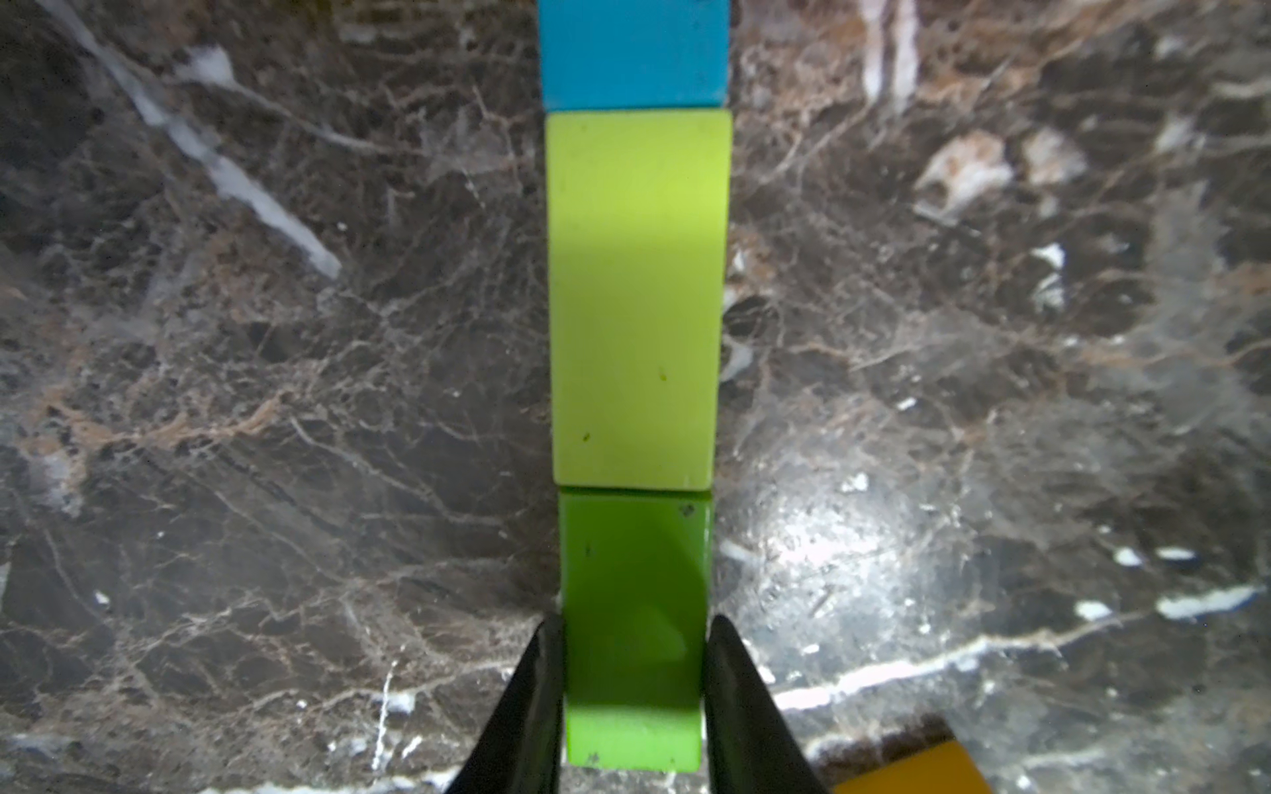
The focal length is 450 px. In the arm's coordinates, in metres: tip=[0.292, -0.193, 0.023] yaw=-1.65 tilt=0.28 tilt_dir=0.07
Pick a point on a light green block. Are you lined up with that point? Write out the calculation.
Light green block: at (637, 169)
Where the gripper would land: (625, 636)
Error right in the picture ≈ 0.003 m
Error up in the picture ≈ 0.086 m
Picture right, in the arm's axes = (cos(yaw), sin(yaw)) = (cos(-1.65), sin(-1.65)) = (-0.079, -0.997)
Picture up, in the arm's axes = (-sin(yaw), cos(yaw)) = (0.997, -0.079)
Move = error right × picture right + error up × picture up = 0.003 × (-0.079, -0.997) + 0.086 × (0.997, -0.079) = (0.086, -0.010) m
Target = tip + move = (0.292, -0.193) + (0.086, -0.010) = (0.378, -0.203) m
Distance to move = √(0.086² + (-0.010)²) = 0.087 m
Lined up (within 0.02 m)? 0.087 ≥ 0.02, so no
